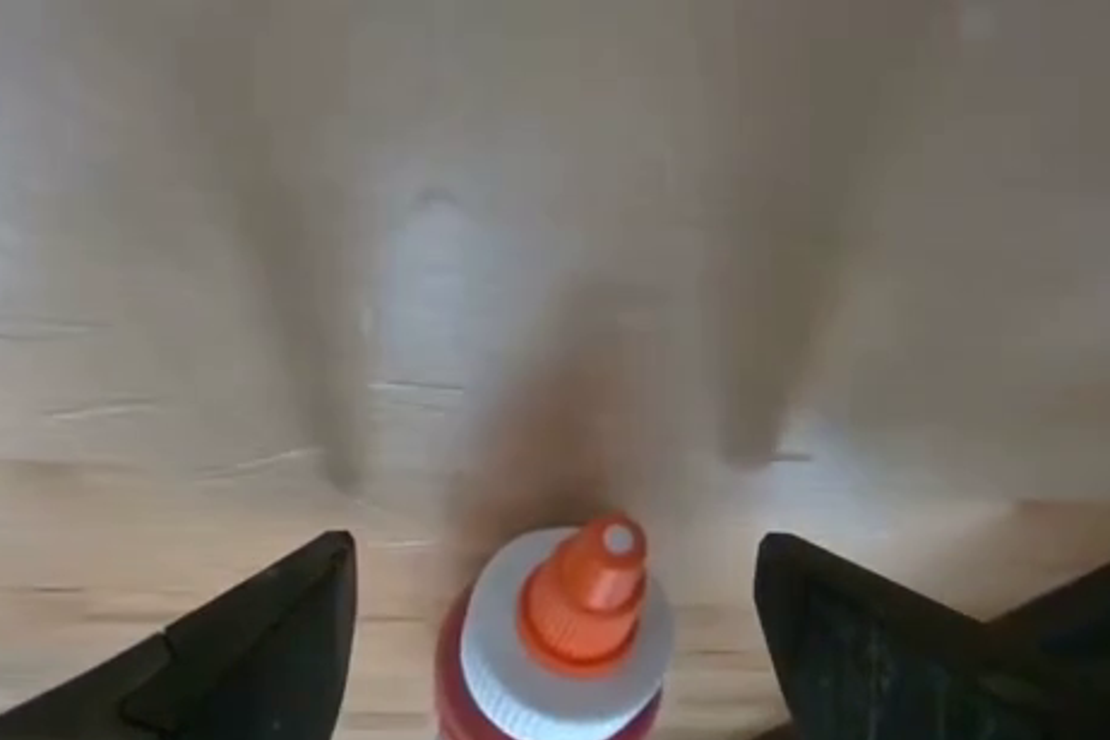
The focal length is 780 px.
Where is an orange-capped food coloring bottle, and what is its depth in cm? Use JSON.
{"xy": [558, 625], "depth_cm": 9.4}
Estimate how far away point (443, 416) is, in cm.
8.6
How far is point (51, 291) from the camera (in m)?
0.068
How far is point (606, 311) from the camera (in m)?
0.071
